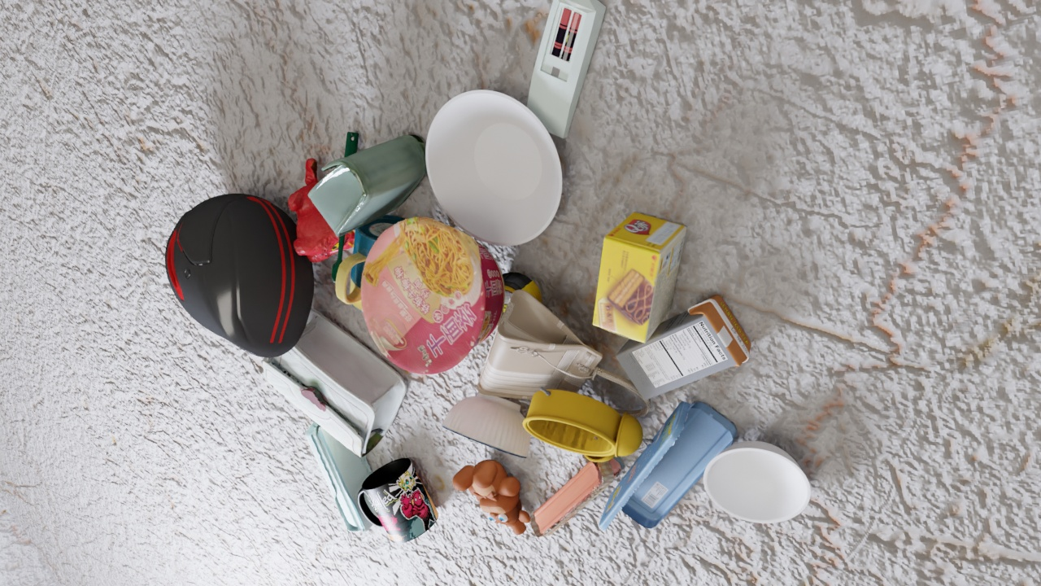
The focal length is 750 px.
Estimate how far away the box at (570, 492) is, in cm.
98.9
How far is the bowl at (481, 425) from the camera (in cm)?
96.7
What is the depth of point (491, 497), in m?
1.016
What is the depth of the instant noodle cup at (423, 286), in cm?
87.1
